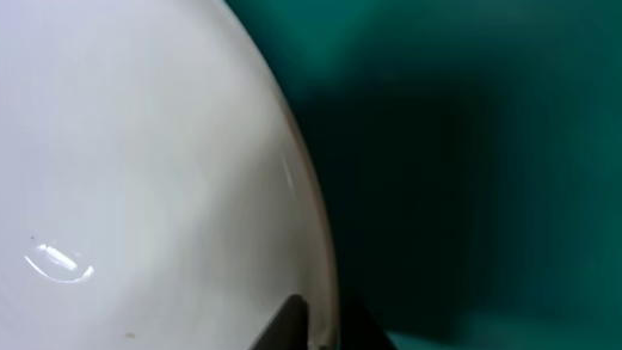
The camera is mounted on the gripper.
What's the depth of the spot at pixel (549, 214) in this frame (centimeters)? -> It's roughly 8.3 cm from the lens.
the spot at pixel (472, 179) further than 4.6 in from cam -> No
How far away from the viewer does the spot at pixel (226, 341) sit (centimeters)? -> I'd say 10.8 cm.
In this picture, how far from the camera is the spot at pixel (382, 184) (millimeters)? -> That's 92 mm.
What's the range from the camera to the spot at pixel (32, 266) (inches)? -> Estimated at 4.8 in.
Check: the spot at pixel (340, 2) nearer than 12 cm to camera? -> Yes
